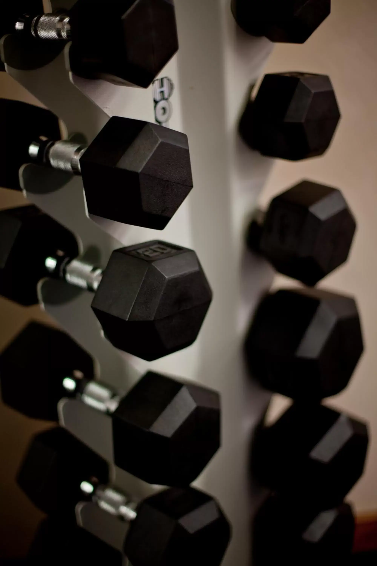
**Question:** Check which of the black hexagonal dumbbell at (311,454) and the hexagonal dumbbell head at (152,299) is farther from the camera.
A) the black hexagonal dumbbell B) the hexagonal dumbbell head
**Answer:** A)

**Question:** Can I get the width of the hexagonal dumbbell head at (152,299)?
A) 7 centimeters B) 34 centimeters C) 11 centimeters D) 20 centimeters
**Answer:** C)

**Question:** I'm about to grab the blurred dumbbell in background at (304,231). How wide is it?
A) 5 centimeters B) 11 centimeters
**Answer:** B)

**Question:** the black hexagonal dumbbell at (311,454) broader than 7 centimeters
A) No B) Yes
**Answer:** B)

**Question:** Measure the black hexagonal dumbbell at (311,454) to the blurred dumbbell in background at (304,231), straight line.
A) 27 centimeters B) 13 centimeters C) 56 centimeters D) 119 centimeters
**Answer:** A)

